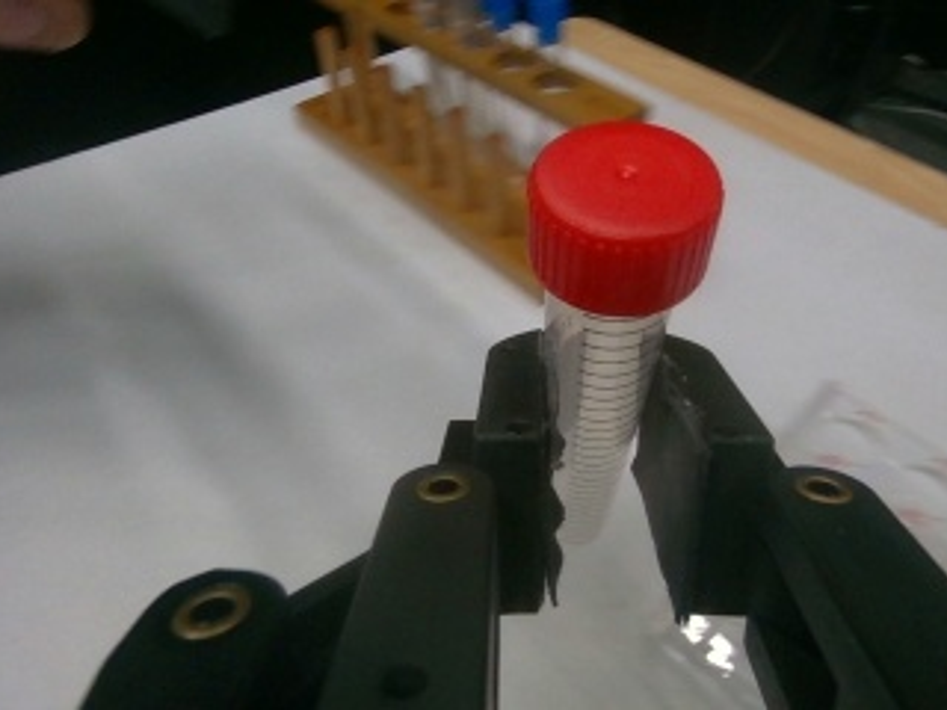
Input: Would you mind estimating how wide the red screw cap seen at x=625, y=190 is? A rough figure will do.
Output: About 16 millimetres.
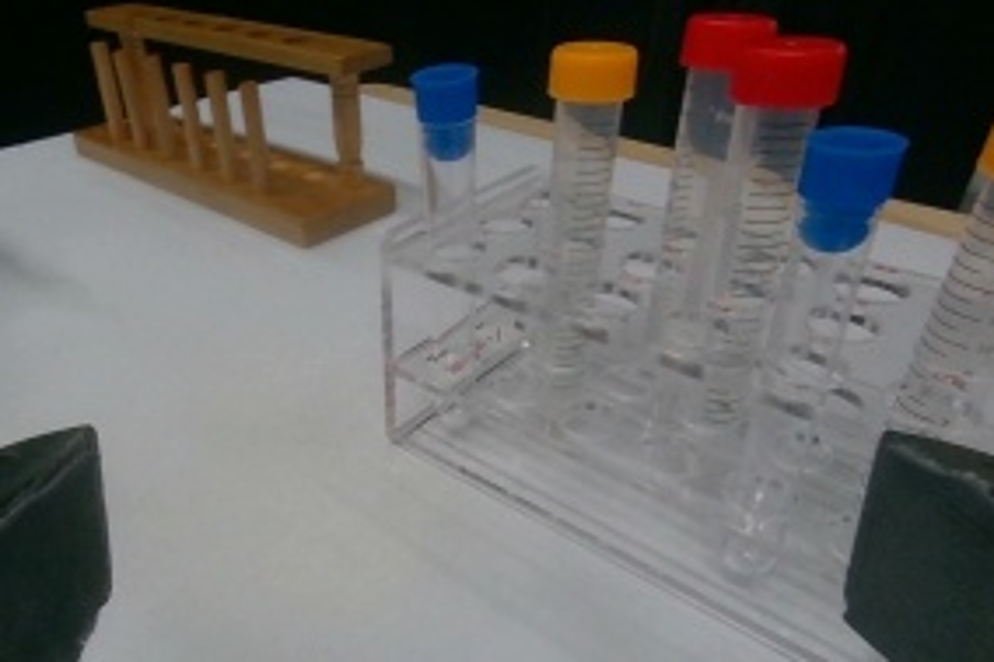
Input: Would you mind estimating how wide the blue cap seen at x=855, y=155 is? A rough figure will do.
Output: About 15 millimetres.
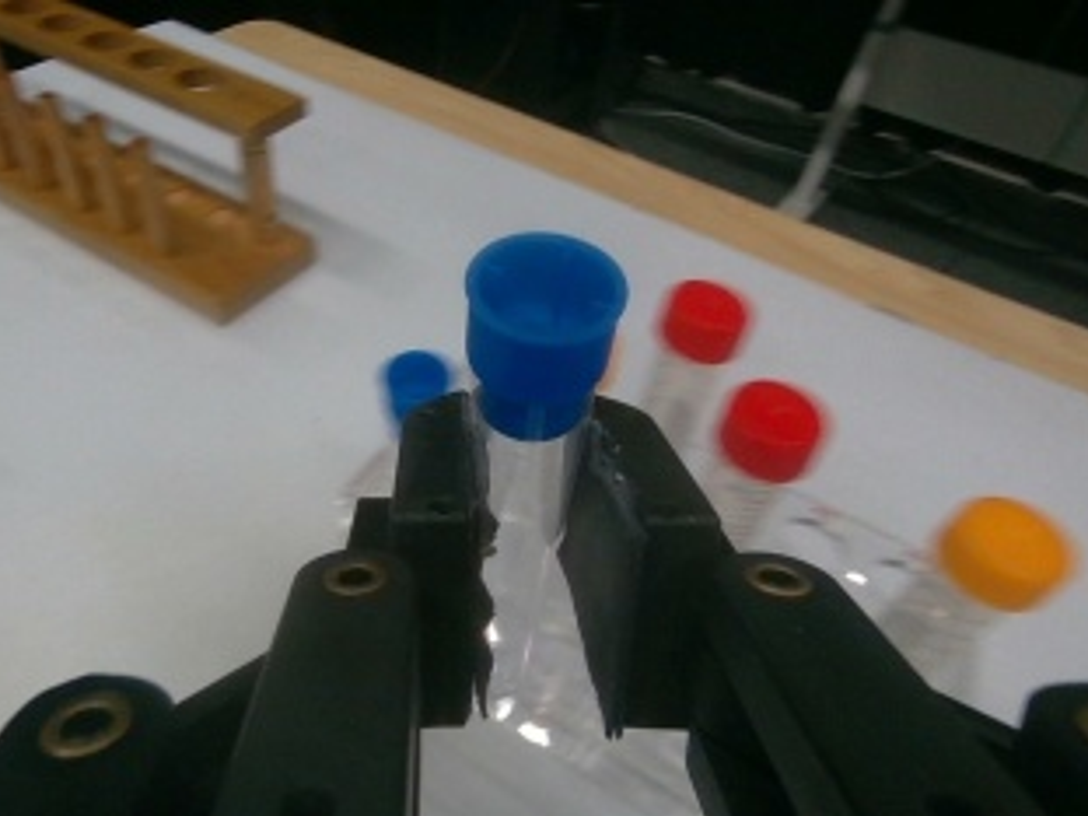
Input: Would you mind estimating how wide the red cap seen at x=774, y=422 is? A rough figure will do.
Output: About 18 millimetres.
